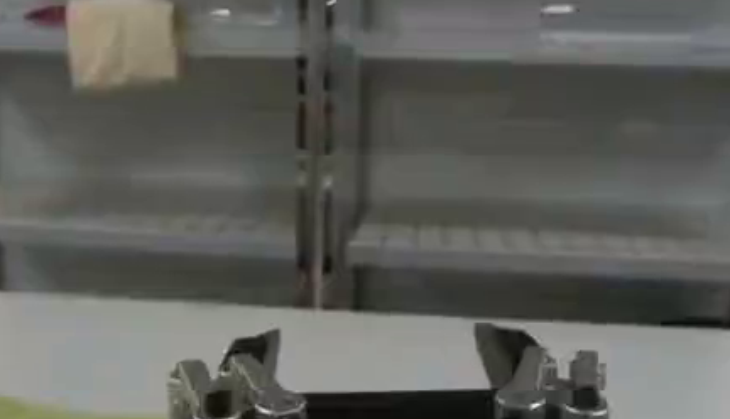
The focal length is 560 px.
Is the surface at <38, 220> nearer than 0.73 m to the camera or not?
no
Seen from the camera, which is farther off, the surface at <409, 68> or the surface at <470, 335>? Tell me briefly.
the surface at <409, 68>
please estimate depth for the surface at <529, 218>
No need to be exact. Answer in a sentence.
I'd say 1.22 m.
Can you tell how far the surface at <631, 372> is from the camera? No need to be exact. Tell me briefly.
Around 0.47 m.
camera to the surface at <685, 245> distance pls
No need to be exact. Answer in a sentence.
The camera is 1.06 m from the surface at <685, 245>.
What's the depth of the surface at <171, 124> in this frame? No need to be exact. Tell me briefly.
Around 1.40 m.
